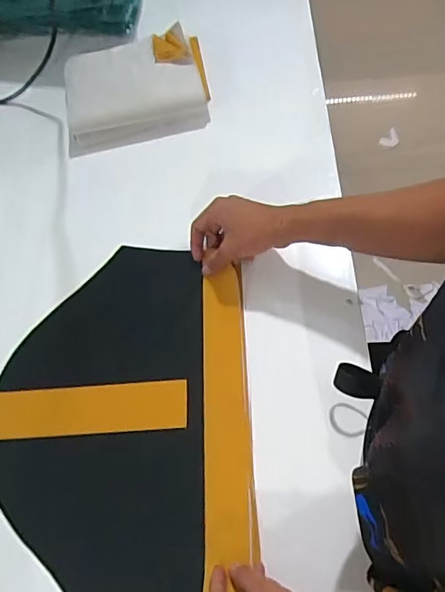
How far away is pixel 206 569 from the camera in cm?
47.6

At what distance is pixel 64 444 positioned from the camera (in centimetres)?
56.3

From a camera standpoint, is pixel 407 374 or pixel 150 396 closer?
pixel 407 374

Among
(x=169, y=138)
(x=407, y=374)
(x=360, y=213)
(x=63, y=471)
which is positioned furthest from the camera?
(x=169, y=138)

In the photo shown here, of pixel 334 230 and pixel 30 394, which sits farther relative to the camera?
pixel 30 394

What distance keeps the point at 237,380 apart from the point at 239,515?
0.144 metres

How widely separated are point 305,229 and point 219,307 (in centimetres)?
15.3

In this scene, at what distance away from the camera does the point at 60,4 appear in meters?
0.798

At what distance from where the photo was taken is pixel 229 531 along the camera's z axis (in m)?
0.495

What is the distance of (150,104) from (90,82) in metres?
0.096

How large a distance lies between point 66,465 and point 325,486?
0.279 meters

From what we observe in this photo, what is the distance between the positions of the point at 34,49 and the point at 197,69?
1.111ft

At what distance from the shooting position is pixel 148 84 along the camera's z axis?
0.740 metres

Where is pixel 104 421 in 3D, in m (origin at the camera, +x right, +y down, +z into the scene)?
(-0.132, 0.142, 0.569)

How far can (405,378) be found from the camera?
35.2 centimetres

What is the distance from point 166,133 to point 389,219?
413 mm

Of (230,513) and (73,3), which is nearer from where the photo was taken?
(230,513)

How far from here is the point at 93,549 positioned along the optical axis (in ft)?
1.679

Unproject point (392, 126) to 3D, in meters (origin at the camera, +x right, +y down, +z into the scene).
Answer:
(0.616, -0.612, 1.727)

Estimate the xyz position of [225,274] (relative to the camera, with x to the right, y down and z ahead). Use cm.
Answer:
(0.6, -2.7, 62.0)

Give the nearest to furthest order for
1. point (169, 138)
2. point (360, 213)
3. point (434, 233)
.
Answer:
point (434, 233) < point (360, 213) < point (169, 138)

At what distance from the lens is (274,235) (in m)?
0.546

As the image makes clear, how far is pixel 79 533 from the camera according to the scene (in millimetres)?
518
